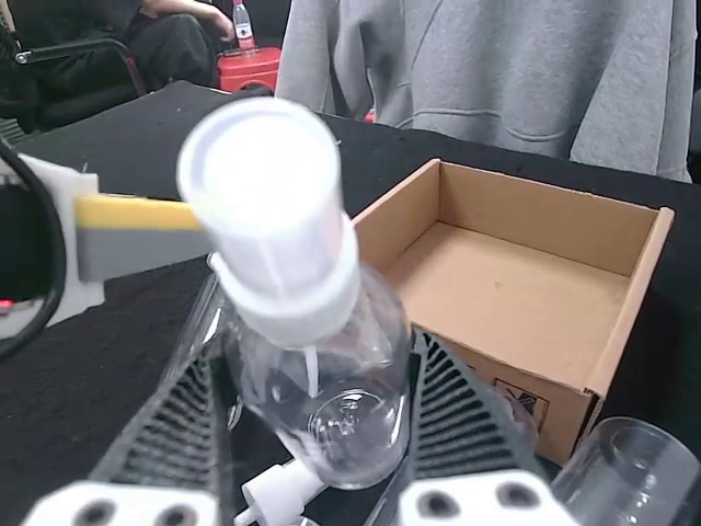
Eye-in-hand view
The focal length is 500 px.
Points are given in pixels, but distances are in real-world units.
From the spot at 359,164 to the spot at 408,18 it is 305 millimetres.
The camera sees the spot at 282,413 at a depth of 113 millimetres.
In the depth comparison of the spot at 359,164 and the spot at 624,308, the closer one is the spot at 624,308.
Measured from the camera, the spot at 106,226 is 145 millimetres away.
